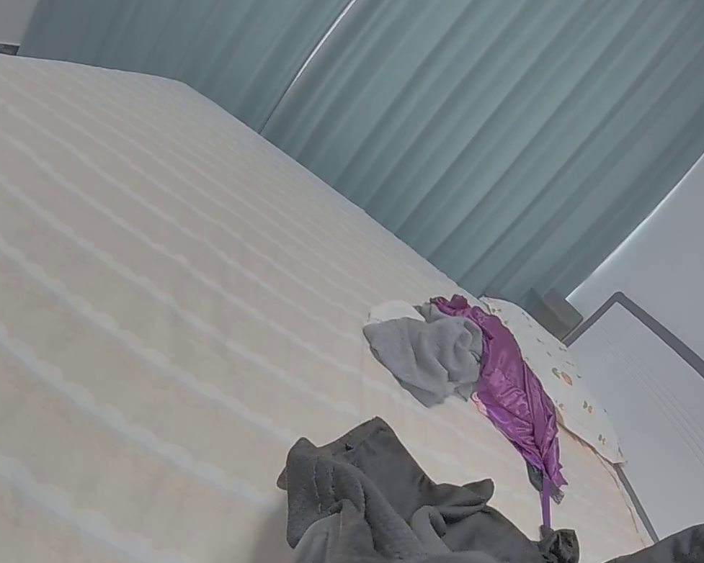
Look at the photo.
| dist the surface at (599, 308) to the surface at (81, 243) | 6 ft |
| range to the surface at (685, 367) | 3 ft |
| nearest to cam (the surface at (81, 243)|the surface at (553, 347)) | The surface at (81, 243) |
